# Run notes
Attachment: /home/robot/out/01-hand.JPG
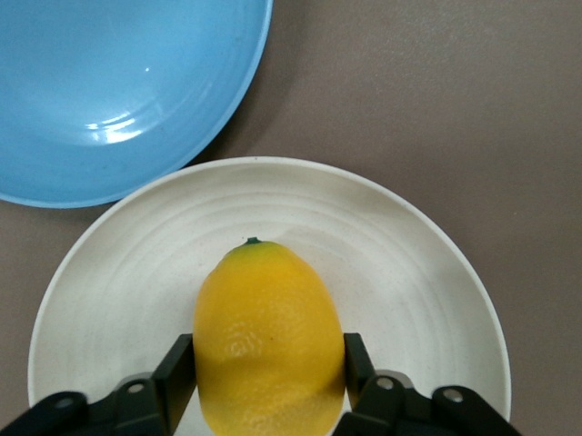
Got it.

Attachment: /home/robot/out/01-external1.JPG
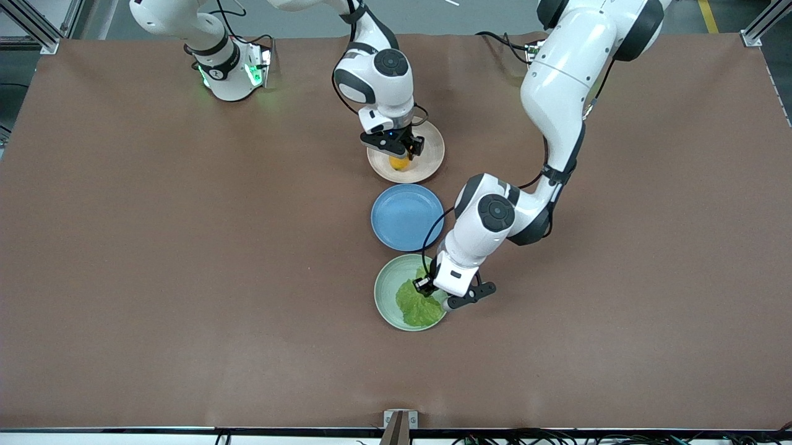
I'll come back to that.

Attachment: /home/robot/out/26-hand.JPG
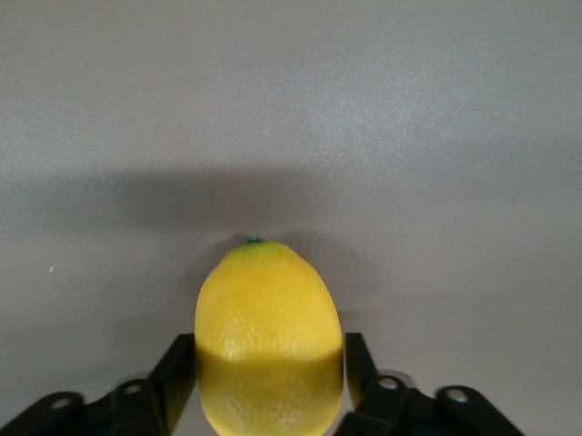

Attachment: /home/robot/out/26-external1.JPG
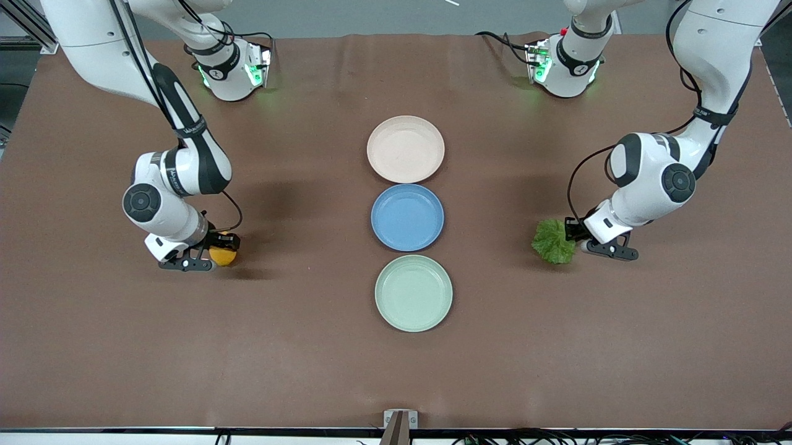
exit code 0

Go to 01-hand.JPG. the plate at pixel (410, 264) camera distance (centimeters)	15.8
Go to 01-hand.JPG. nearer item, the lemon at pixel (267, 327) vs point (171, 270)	lemon at pixel (267, 327)
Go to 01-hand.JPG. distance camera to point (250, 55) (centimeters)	14.9
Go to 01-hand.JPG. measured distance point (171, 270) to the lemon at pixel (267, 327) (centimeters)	6.8
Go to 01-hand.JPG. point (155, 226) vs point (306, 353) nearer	point (306, 353)
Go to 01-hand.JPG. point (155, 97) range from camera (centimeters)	17.0
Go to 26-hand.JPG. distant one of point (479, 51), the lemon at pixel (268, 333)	point (479, 51)
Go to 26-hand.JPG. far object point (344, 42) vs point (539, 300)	point (539, 300)
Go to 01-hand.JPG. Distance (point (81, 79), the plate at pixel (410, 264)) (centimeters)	18.1
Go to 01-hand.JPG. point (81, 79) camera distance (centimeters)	17.1
